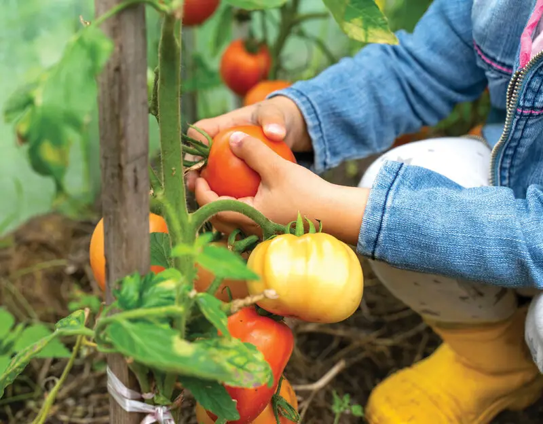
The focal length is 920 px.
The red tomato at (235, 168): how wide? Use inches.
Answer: 2.4in
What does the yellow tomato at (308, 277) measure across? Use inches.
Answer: 2.9in
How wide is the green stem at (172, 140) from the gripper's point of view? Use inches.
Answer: 0.4in
